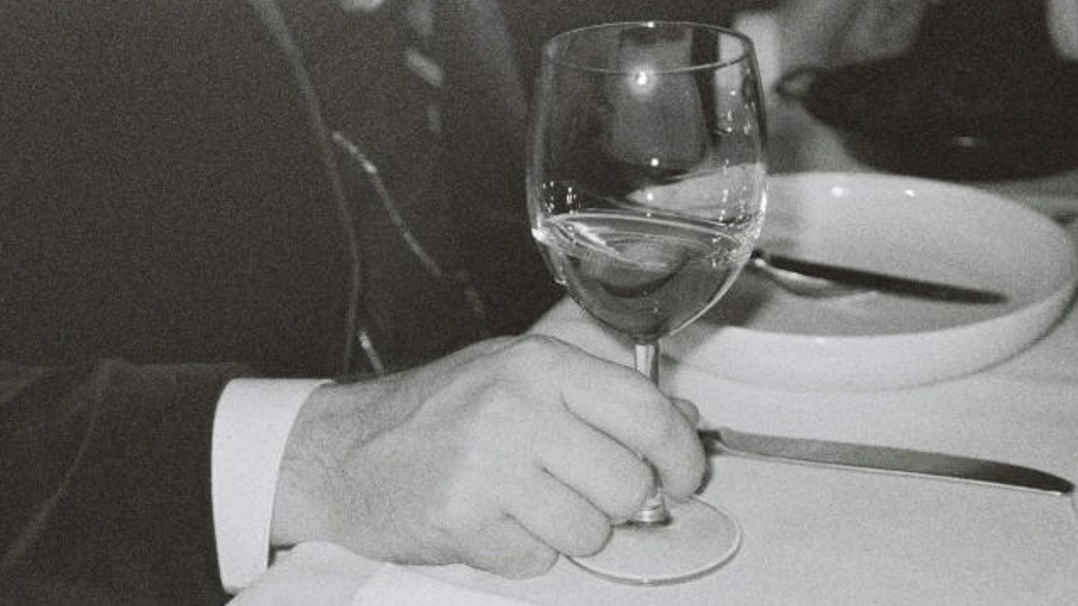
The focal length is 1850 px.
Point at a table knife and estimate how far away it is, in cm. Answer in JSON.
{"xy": [885, 459], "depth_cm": 66.0}
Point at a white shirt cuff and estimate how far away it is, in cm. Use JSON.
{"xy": [249, 469], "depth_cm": 67.4}
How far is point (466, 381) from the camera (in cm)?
64.4
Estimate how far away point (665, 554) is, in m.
0.618
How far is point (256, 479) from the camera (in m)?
0.669
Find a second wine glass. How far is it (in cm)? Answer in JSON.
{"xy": [649, 220], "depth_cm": 61.0}
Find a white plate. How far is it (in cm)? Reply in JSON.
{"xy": [877, 319], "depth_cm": 77.6}
